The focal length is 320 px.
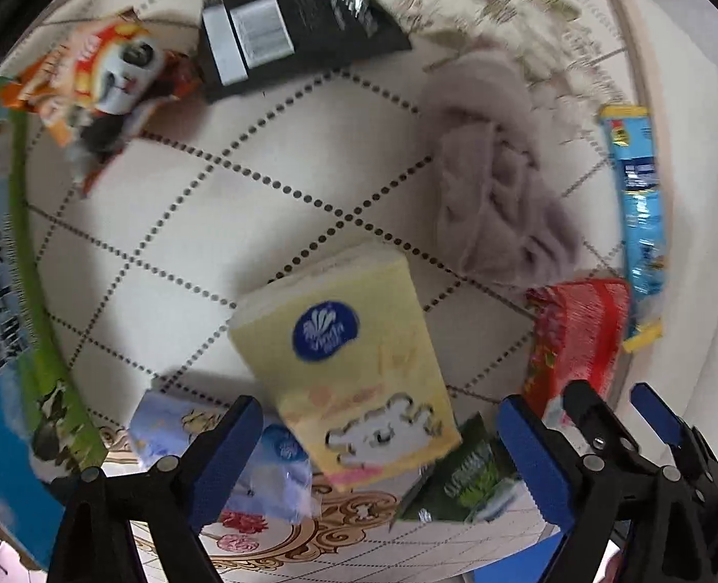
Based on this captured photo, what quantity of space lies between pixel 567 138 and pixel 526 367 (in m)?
0.121

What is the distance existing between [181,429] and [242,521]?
0.351 feet

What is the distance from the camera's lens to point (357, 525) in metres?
0.173

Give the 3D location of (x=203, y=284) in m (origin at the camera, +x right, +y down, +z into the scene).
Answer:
(-0.061, -0.004, 0.113)

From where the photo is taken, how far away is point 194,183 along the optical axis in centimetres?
10.1

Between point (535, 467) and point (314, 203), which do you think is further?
point (314, 203)

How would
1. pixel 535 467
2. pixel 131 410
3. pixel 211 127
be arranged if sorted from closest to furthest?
pixel 535 467
pixel 211 127
pixel 131 410

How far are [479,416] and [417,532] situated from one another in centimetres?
12.6

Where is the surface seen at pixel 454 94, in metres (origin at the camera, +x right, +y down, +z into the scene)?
(0.033, -0.072, 0.093)

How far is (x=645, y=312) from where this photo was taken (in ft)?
0.478

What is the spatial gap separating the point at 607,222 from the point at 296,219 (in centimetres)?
15.8

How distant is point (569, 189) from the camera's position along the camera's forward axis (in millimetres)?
120

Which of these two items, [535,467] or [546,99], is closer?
[535,467]

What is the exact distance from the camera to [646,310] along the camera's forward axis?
14.5 cm

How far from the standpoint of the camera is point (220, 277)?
0.373 ft

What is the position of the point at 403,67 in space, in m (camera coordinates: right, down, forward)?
(0.015, -0.087, 0.097)

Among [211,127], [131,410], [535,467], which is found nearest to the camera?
[535,467]

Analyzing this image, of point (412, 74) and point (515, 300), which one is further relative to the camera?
point (515, 300)

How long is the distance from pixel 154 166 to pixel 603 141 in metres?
0.210

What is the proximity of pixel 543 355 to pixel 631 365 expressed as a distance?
0.385ft

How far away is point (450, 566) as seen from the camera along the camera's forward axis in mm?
227

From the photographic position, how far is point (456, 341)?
13.6 cm

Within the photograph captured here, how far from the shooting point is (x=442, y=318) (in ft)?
0.430
